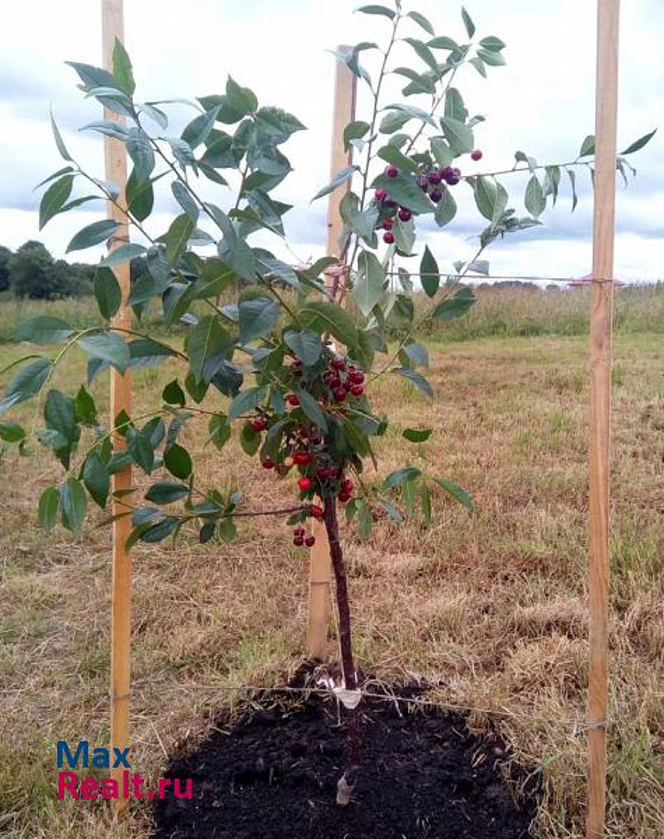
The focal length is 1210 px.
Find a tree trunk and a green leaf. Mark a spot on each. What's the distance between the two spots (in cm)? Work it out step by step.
Tree trunk: at (344, 652), depth ≈ 179.4 cm
Green leaf: at (368, 281), depth ≈ 148.1 cm
Gap in the image plane ≈ 51.3 cm
Depth gap = 179.4 - 148.1 = 31.3 cm
Distance = √(gap in the image plane² + depth gap²) = √(51.3² + 31.3²) = 60.1 cm
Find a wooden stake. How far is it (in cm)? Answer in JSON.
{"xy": [336, 231], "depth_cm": 198.5}
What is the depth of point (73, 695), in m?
2.163
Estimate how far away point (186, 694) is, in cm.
213.9
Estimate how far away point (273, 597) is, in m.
2.523
